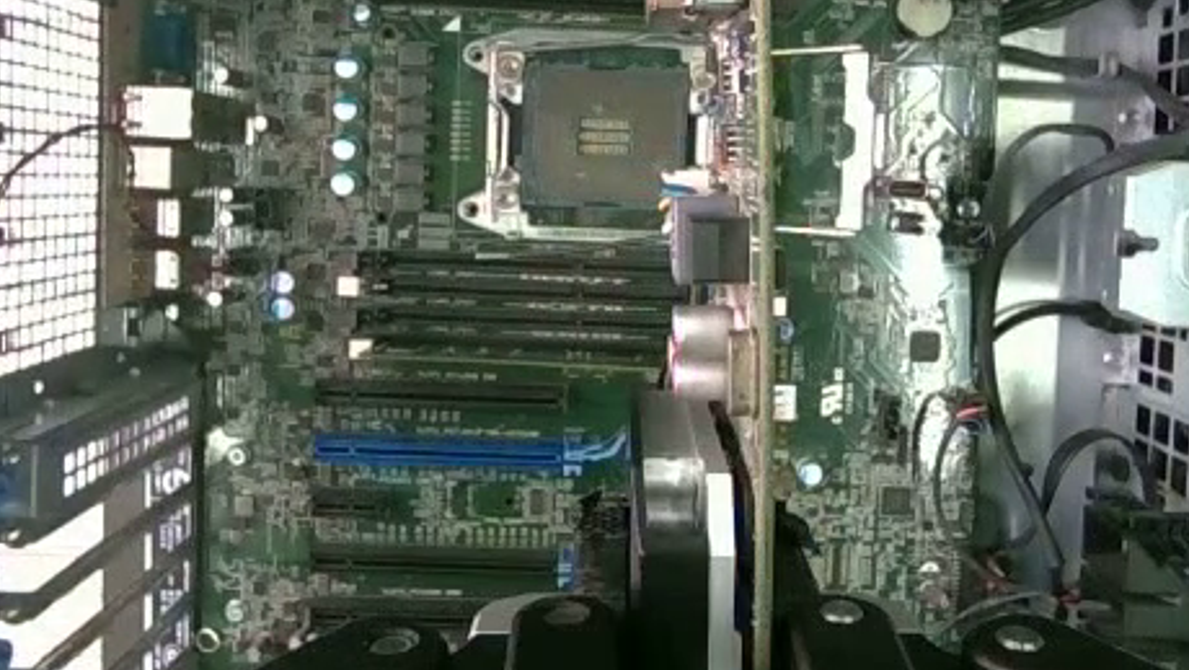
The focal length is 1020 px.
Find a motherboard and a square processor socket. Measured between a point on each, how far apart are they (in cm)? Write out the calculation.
Motherboard: pixel (420, 138), depth ≈ 36.1 cm
Square processor socket: pixel (603, 128), depth ≈ 36.5 cm
Offset across the image ≈ 6.5 cm
Depth offset = 36.5 − 36.1 = 0.4 cm
Total distance = √(offset across the image² + depth offset²) = √(6.5² + 0.4²) = 6.5 cm
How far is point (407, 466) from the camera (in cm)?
37.0
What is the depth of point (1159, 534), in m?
0.305
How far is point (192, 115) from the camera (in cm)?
33.7
